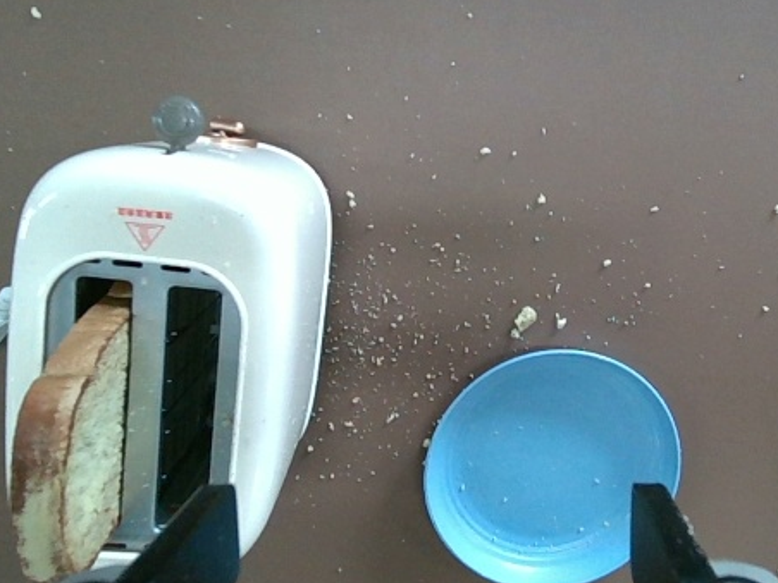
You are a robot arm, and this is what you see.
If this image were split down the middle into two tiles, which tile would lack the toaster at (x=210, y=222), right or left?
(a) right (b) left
(a)

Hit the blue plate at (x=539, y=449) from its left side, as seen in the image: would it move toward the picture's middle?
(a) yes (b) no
(b)

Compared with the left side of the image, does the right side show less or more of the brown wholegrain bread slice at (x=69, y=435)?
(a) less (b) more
(a)

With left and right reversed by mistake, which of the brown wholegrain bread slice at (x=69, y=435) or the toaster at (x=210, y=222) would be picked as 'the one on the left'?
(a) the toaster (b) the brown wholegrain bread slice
(a)

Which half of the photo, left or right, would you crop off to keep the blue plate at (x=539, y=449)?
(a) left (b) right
(a)

